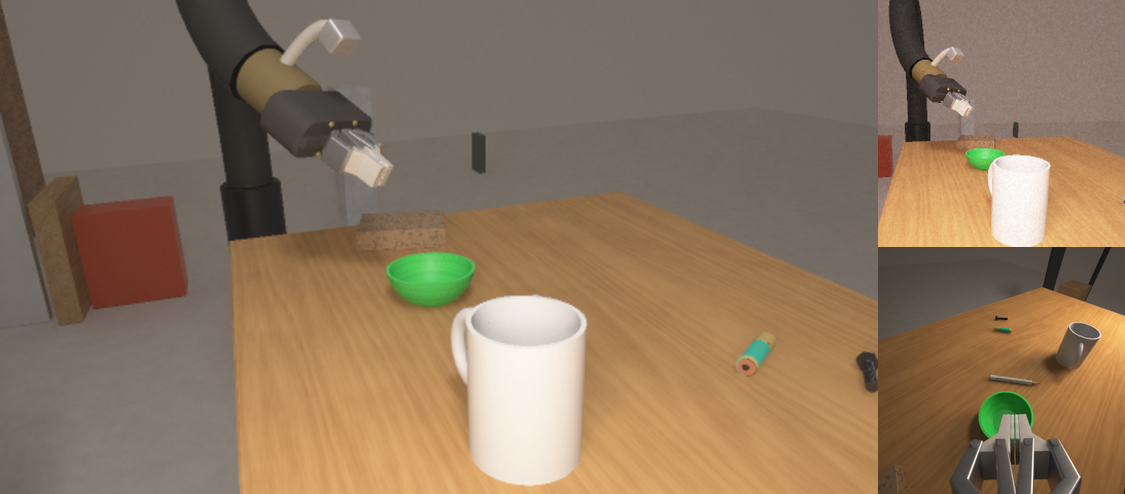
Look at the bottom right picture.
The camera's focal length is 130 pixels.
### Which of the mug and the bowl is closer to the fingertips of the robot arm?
The bowl.

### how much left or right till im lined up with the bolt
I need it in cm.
Left: 4.2 cm.

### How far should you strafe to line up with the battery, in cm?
Left: 3.1 cm.

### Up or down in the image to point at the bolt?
Up.

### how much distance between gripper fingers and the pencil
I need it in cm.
16.8 cm.

